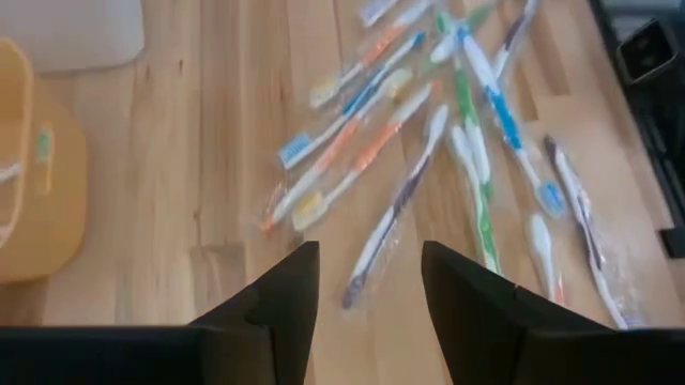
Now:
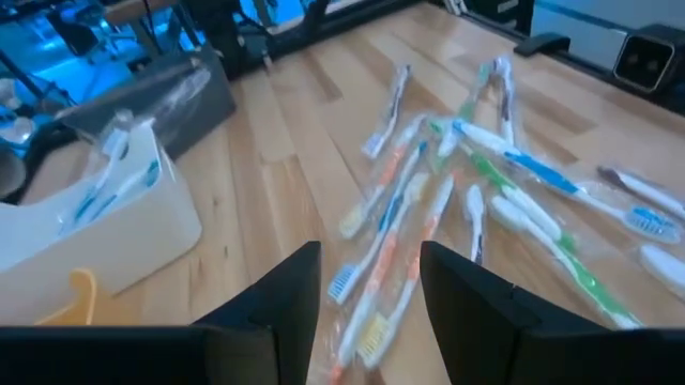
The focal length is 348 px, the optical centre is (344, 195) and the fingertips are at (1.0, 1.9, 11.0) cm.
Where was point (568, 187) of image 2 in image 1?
[516, 143]
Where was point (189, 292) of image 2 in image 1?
[134, 97]
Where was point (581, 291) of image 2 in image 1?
[476, 231]
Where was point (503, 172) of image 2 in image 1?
[474, 103]
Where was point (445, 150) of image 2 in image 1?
[439, 56]
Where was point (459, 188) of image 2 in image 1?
[431, 102]
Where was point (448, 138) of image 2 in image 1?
[447, 44]
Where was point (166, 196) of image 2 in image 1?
out of view
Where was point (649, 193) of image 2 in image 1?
[566, 175]
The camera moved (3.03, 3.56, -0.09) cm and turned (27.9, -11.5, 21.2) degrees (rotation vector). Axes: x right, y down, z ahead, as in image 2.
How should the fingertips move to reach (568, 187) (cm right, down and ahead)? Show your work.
Same point in image 1: (516, 143)
Lens distortion: small
Without the rotation = (516, 143) rotated by (-27.9, 11.5, -21.2) degrees = (611, 235)
Shift in y = 235 − 187 = 48 px
Pixels from centre = 235 − 195 = 40 px
Depth = (focal length × move down − pixels from centre × move ahead) / shift = (348 × 3.56 − 40 × (-0.09)) / 48 = (1238.88 − (-3.6)) / 48 = 1242.48 / 48 = 25.9 cm
Right of the camera ≈ 16.9 cm
Down from the camera ≈ -0.6 cm
Offset = (right, down, depth) − fingertips = (16.9, -0.6, 25.9) − (1.0, 1.9, 11.0) = (15.9, -2.5, 14.9) cm
Would the fingertips close on that exact spot? no
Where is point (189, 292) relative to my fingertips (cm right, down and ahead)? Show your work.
Same point in image 1: (134, 97)
Lens distortion: small
Without the rotation = (134, 97) rotated by (-27.9, 11.5, -21.2) degrees = (226, 334)
Shift in y = 334 − 292 = 42 px
Pixels from centre = 334 − 195 = 139 px
Depth = (focal length × move down − pixels from centre × move ahead) / shift = (348 × 3.56 − 139 × (-0.09)) / 42 = (1238.88 − (-12.51)) / 42 = 1251.39 / 42 = 29.8 cm
Right of the camera ≈ -13.4 cm
Down from the camera ≈ 8.4 cm
Offset = (right, down, depth) − fingertips = (-13.4, 8.4, 29.8) − (1.0, 1.9, 11.0) = (-14.4, 6.5, 18.8) cm
Would the fingertips close on that exact spot? no
